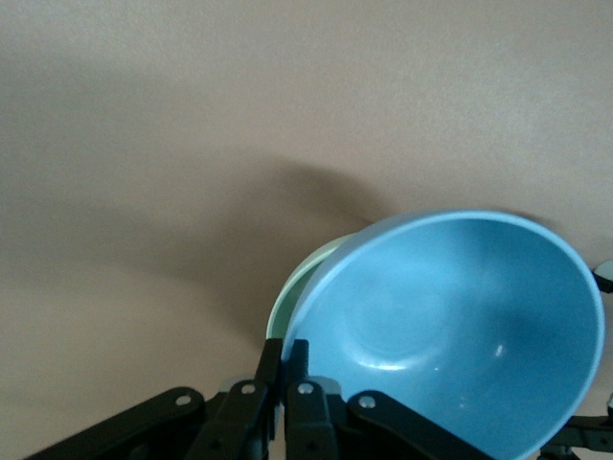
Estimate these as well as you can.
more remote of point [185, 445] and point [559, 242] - Point [559, 242]
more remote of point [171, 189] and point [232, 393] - Point [171, 189]
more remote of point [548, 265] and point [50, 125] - Point [50, 125]
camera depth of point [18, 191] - 23.4 cm
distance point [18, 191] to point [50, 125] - 4.9 cm
